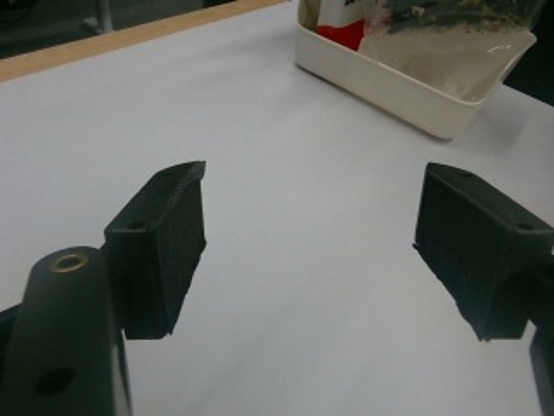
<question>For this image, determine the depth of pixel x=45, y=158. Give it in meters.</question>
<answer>0.294 meters</answer>
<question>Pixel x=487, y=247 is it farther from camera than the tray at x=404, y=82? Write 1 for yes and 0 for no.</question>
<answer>0</answer>
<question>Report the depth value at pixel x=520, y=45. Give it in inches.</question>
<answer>15.6 inches</answer>
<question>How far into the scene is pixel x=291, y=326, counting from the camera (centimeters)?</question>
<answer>23.0 centimeters</answer>
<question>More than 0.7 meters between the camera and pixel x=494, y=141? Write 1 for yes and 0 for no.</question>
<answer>0</answer>
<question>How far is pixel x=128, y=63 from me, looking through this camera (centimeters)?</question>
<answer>40.5 centimeters</answer>
